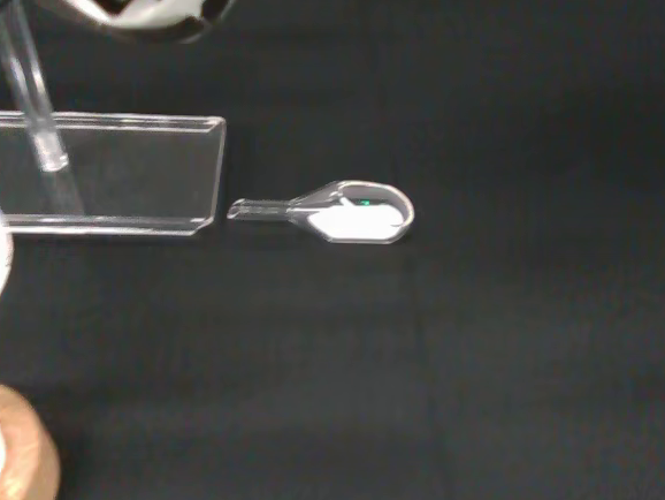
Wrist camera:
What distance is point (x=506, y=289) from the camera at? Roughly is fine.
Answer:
about 39 cm
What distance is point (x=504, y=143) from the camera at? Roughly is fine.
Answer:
about 47 cm
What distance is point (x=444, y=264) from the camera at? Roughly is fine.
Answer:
about 40 cm
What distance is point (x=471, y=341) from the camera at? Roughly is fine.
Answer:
about 37 cm
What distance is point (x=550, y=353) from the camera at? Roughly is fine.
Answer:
about 37 cm
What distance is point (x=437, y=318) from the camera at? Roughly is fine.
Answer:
about 38 cm
